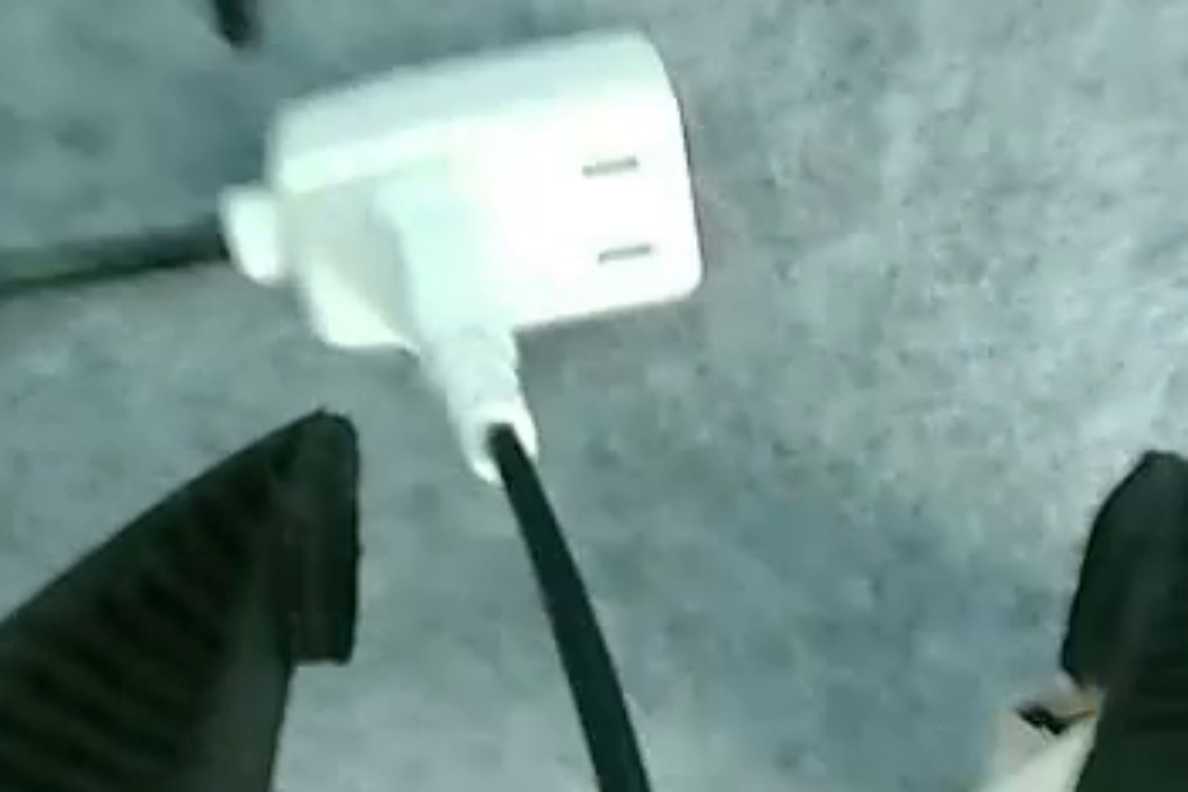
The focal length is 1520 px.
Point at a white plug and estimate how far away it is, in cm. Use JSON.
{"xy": [458, 204], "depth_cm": 18.3}
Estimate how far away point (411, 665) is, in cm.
24.2
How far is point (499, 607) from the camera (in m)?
0.237
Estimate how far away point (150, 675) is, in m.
0.097
